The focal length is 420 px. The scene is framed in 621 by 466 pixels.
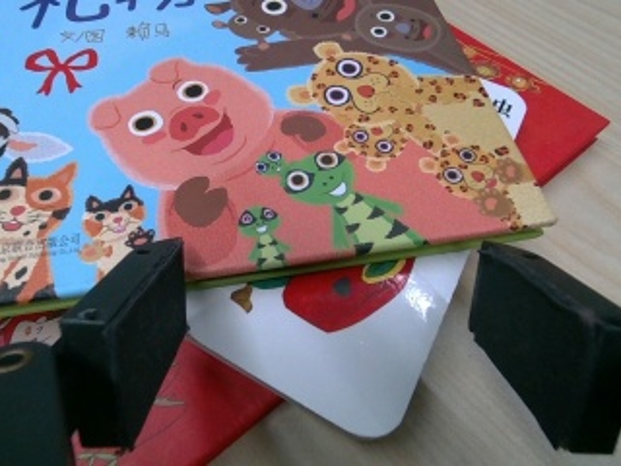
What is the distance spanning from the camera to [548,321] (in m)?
0.072

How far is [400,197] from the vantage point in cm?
10.0

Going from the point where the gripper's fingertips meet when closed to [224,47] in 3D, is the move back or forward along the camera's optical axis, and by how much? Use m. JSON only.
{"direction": "forward", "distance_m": 0.019}

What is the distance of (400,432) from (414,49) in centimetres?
11.6

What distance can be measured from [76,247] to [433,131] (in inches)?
3.64

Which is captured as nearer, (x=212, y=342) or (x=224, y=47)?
(x=212, y=342)

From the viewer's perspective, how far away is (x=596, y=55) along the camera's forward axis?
197 mm

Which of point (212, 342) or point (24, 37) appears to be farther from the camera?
point (24, 37)

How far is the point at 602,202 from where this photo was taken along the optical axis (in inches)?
6.10

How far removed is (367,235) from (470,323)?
3.5cm

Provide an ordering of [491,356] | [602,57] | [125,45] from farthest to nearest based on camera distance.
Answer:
[602,57] > [125,45] > [491,356]

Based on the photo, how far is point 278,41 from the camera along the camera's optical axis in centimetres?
13.6

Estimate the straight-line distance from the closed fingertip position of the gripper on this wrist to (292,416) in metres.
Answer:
0.043

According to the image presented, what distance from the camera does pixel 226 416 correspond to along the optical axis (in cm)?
10.4

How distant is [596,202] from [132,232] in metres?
0.155

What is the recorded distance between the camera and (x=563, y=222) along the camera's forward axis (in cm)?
15.0

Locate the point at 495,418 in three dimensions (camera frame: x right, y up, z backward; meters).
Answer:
(0.050, -0.050, -0.116)

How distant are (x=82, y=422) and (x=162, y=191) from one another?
0.171 ft

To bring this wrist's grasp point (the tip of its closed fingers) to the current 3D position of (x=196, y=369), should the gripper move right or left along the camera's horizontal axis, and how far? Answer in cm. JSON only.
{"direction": "left", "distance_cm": 3.2}

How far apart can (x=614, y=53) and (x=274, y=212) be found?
194mm

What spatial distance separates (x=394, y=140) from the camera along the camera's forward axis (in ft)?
0.363

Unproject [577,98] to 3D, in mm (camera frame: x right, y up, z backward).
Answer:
(111, 57, -182)

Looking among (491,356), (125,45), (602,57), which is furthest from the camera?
(602,57)

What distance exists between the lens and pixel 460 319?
13.0 cm

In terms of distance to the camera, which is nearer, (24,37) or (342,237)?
(342,237)

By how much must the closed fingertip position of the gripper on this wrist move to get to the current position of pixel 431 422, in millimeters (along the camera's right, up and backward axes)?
(30, -44, -2)

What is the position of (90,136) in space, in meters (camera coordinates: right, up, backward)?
(-0.056, 0.025, -0.104)
